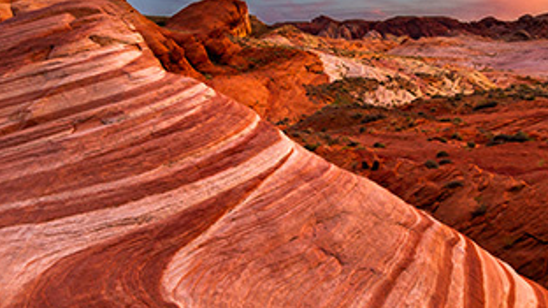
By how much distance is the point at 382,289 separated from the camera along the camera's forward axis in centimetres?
597

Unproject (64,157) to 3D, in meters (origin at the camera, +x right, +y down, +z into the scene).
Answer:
(-3.02, 0.05, 8.05)

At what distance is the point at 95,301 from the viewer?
5.63 metres

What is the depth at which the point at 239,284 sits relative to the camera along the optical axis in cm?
591

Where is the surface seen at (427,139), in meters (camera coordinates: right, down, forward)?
(9.25, -0.84, 26.82)

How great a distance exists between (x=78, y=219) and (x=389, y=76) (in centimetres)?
5199

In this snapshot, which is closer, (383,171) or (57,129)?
(57,129)

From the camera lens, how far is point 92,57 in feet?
32.2

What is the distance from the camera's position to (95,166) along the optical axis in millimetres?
7848

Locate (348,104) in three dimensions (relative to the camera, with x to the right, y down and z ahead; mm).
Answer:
(7485, -4786, 45207)

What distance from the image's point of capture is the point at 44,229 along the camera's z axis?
6953mm

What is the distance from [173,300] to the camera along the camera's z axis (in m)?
5.57

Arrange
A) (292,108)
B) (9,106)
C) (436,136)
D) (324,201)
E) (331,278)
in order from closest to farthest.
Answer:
1. (331,278)
2. (324,201)
3. (9,106)
4. (436,136)
5. (292,108)

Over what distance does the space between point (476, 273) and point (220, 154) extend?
453cm

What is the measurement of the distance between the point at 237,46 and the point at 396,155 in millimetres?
39530

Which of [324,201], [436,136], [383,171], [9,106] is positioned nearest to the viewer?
[324,201]

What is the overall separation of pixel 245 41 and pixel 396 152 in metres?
46.8

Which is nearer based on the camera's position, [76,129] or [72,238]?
[72,238]

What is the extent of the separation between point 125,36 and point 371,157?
9.90 m

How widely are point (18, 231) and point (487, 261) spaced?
669cm

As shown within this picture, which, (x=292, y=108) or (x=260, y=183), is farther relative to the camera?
(x=292, y=108)

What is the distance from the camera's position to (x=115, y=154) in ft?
26.3

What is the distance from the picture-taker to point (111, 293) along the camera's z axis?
575 cm
